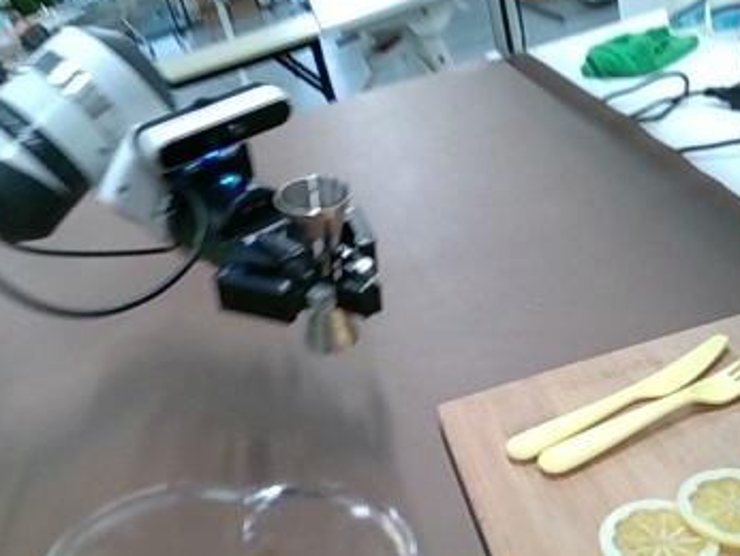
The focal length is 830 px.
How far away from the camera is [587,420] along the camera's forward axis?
0.516 meters

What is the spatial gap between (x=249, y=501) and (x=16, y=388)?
0.768 meters

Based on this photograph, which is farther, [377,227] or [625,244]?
[377,227]

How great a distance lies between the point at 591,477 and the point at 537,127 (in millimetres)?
730

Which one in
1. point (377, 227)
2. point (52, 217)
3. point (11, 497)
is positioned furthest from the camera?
point (377, 227)

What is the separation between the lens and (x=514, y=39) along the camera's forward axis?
5.033 feet

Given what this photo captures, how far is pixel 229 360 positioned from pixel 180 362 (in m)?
0.057

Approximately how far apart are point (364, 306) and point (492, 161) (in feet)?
1.869

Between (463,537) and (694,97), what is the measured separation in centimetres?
78.2

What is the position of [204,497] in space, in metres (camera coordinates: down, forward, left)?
(0.040, 0.146, 0.030)

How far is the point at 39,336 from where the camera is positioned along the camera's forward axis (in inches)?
36.93

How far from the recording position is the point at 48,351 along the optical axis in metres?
0.894

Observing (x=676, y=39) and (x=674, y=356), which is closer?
(x=674, y=356)

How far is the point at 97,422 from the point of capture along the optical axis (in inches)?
28.56

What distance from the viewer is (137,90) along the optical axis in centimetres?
60.3

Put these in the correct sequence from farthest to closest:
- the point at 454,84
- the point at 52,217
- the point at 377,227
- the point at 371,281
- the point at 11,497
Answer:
the point at 454,84, the point at 377,227, the point at 11,497, the point at 52,217, the point at 371,281

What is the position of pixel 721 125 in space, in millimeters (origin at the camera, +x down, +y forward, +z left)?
(-171, 970, -396)

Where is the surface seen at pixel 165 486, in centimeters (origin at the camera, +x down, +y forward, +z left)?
(15.8, 60.9, 15.5)

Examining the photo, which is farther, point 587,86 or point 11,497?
point 587,86

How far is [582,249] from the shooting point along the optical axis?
0.777 m

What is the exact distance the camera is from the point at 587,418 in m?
0.518

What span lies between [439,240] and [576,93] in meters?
0.464

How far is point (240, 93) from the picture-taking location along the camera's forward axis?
2.000 feet
